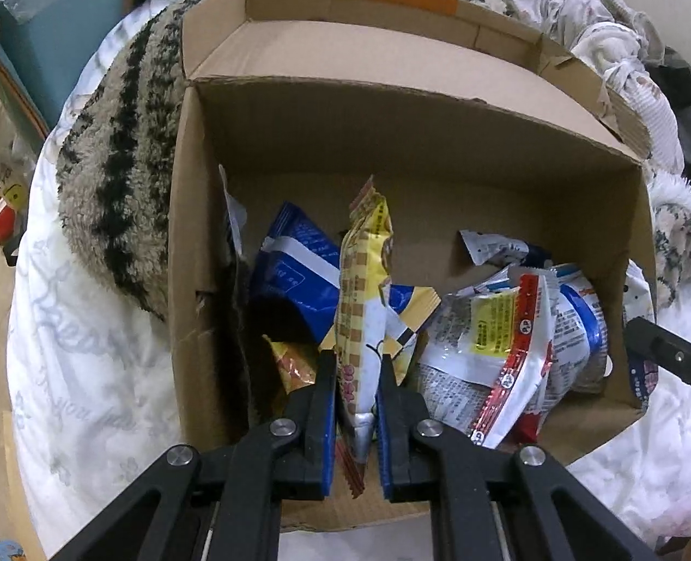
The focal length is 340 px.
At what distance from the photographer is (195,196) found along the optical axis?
12.3cm

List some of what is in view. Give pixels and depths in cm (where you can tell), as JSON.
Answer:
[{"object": "open cardboard box", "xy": [459, 125], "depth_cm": 14.8}, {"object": "teal cushion", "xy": [61, 21]}, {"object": "yellow checkered snack packet", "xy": [363, 277], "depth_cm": 8.9}, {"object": "blue packet", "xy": [295, 267], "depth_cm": 16.1}, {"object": "striped fuzzy blanket", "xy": [121, 168], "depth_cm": 16.6}]

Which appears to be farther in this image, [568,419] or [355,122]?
[568,419]

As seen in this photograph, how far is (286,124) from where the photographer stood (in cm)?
14.6

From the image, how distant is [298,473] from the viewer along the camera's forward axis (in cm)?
6.7

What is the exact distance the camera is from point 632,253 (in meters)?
0.18

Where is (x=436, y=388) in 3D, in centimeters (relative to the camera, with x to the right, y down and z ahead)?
(4.5, 5.4, 15.7)

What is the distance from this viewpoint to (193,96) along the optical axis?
0.11 metres

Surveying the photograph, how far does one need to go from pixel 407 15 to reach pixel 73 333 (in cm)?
37.8

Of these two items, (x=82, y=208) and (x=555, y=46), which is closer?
(x=82, y=208)

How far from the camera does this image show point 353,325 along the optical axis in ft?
0.30

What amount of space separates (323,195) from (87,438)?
239mm

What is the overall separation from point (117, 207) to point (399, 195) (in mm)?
185

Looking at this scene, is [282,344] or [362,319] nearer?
[362,319]

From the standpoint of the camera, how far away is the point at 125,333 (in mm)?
202

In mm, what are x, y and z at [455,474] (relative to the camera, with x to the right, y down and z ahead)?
(23, 41, 59)

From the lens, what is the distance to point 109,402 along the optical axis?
180 mm

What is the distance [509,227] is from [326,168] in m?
0.15
